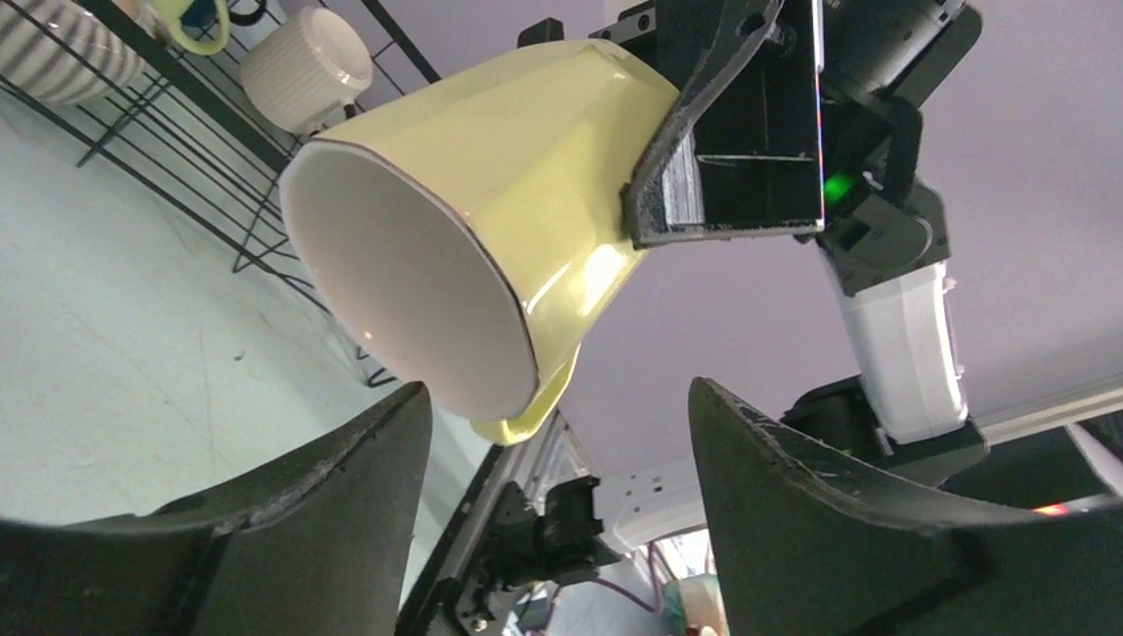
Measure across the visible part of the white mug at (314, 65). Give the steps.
Actual span ≈ 11.9 cm
Edges: (260, 109), (355, 33)
Span in the image = √((355 - 260)² + (109 - 33)²) = 122 px
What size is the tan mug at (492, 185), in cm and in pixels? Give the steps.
Actual span ≈ 11.1 cm
Edges: (372, 356), (594, 41)
Span in the image = √((594 - 372)² + (356 - 41)²) = 385 px
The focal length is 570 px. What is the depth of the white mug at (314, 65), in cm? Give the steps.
Depth = focal length × actual span / span in the image = 570 × 11.9 / 122 = 55.6 cm
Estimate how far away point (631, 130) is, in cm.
15.0
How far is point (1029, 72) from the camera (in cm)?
60.9
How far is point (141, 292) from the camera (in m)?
0.402
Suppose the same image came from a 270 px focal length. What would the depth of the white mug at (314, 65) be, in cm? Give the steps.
Depth = focal length × actual span / span in the image = 270 × 11.9 / 122 = 26.3 cm
